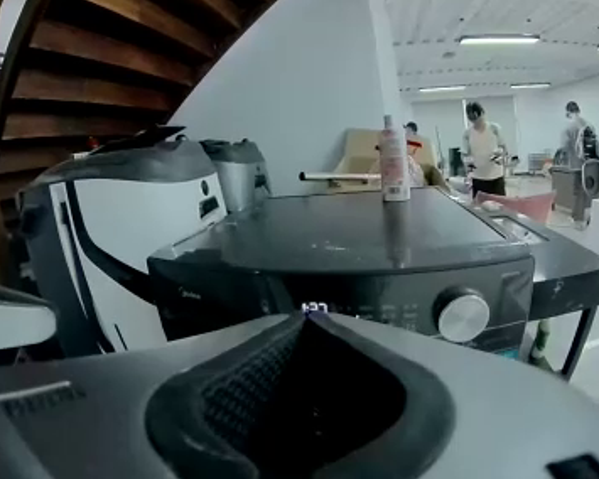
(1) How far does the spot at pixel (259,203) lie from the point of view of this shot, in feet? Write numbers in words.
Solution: Three feet
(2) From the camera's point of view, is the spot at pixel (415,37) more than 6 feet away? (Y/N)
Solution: Y
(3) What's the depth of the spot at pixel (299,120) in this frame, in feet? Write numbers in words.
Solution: Five feet
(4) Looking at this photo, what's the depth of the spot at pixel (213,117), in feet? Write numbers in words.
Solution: Six feet
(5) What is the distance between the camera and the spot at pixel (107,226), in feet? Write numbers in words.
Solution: Two feet
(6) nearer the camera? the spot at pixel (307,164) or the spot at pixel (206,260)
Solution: The spot at pixel (206,260)
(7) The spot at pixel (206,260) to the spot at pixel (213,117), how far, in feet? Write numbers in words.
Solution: Five feet
